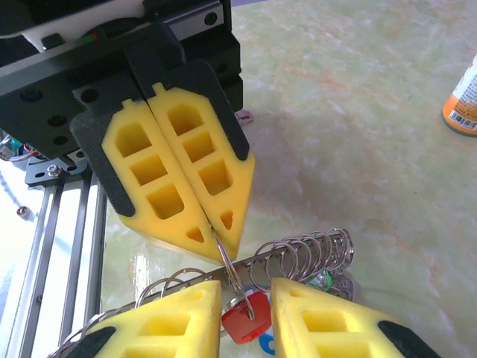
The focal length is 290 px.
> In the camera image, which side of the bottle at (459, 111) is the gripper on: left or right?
left
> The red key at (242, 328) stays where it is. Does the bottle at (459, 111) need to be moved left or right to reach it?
left
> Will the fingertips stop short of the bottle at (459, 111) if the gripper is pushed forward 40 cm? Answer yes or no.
no
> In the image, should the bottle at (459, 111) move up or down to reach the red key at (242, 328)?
down
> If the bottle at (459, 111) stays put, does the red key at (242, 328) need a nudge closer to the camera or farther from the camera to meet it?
farther
